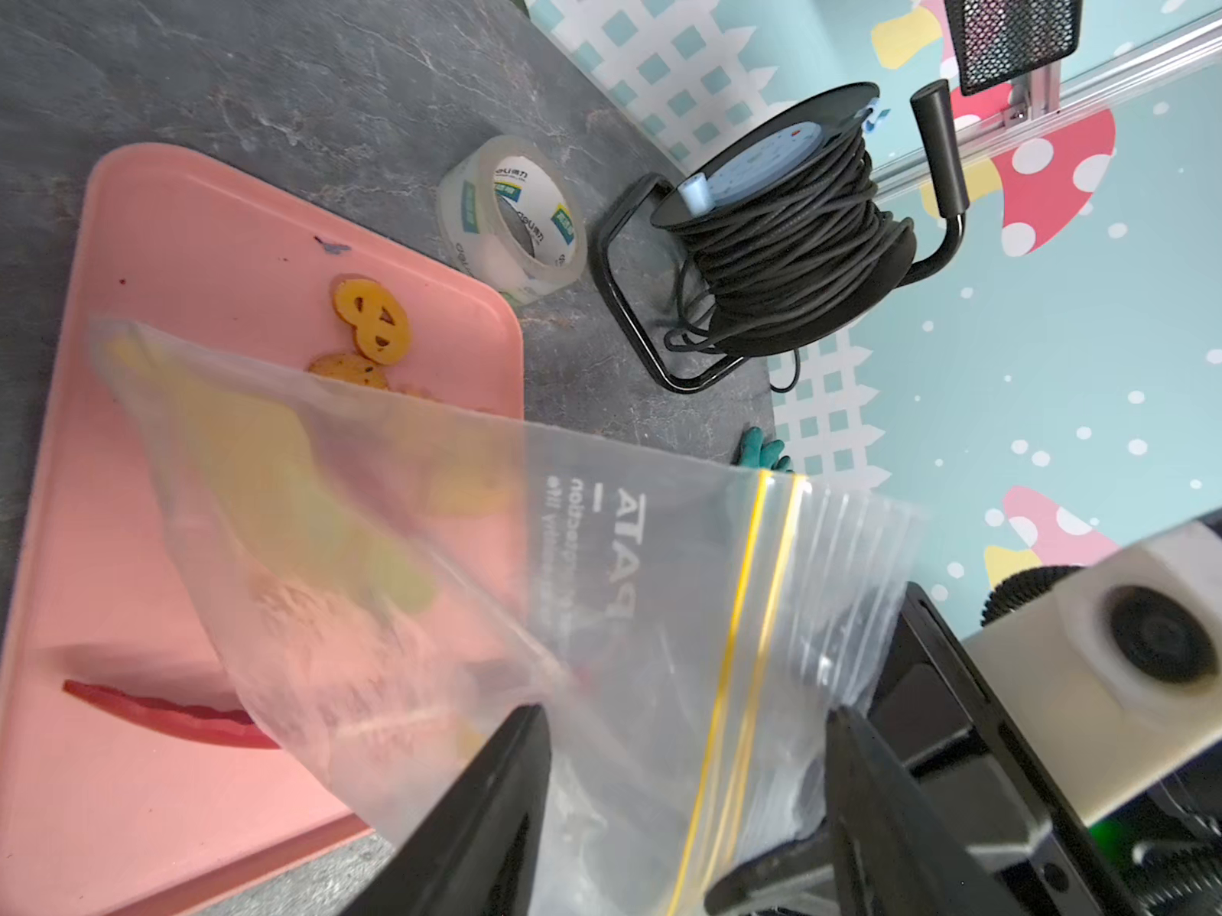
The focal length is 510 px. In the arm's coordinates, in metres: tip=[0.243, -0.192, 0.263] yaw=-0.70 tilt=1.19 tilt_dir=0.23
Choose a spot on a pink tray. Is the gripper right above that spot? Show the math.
Pink tray: pixel (128, 823)
Where the gripper would land: (207, 692)
Gap right in the image ~ -0.012 m
Gap up in the image ~ -0.043 m
Image right, in the arm's axes = (cos(yaw), sin(yaw)) = (cos(-0.70), sin(-0.70)) = (0.765, -0.644)
Image up, in the arm's axes = (-sin(yaw), cos(yaw)) = (0.644, 0.765)
Move = gap right * image right + gap up * image up = -0.012 * (0.765, -0.644) + (-0.043) * (0.644, 0.765) = (-0.037, -0.025) m
New position = tip + move = (0.243, -0.192) + (-0.037, -0.025) = (0.206, -0.217) m
Length of the move = sqrt((-0.037)**2 + (-0.025)**2) = 0.045 m
Lined up (within 0.02 m)? 0.045 >= 0.02, so no
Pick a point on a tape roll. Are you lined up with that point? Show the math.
Tape roll: pixel (515, 189)
Where the gripper would land: (207, 692)
Gap right in the image ~ 0.098 m
Gap up in the image ~ 0.340 m
Image right, in the arm's axes = (cos(yaw), sin(yaw)) = (cos(-0.70), sin(-0.70)) = (0.765, -0.644)
Image up, in the arm's axes = (-sin(yaw), cos(yaw)) = (0.644, 0.765)
Move = gap right * image right + gap up * image up = 0.098 * (0.765, -0.644) + 0.340 * (0.644, 0.765) = (0.294, 0.197) m
New position = tip + move = (0.243, -0.192) + (0.294, 0.197) = (0.537, 0.005) m
Length of the move = sqrt(0.294**2 + 0.197**2) = 0.354 m
Lined up (within 0.02 m)? 0.354 >= 0.02, so no
